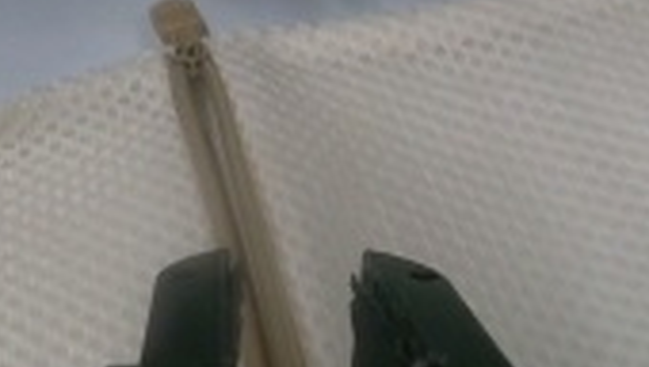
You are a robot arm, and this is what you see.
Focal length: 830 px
What's the distance between point [1, 338] and point [318, 17] (cm)? No need to be exact. approx. 10 cm
How far apart, point to point, are point [517, 353] and point [448, 158] (cm)? No need to be exact. approx. 4 cm
In terms of depth, which comes first from the camera: point [517, 353] or point [318, 17]? point [517, 353]
How far does point [410, 108] sit from point [272, 97] (cm)? No need to be exact. approx. 3 cm
